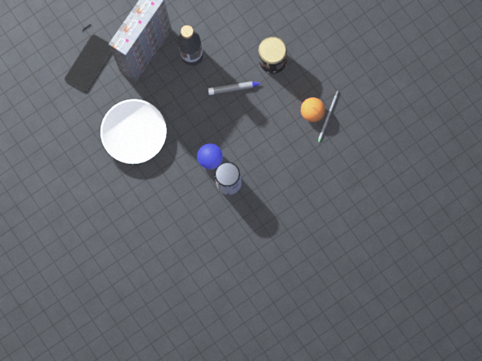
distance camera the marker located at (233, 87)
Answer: 4.13 m
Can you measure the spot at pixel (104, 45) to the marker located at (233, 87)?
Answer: 0.37 m
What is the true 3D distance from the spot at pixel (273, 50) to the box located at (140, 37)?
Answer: 0.36 m
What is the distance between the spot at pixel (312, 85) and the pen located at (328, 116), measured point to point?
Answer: 0.10 m
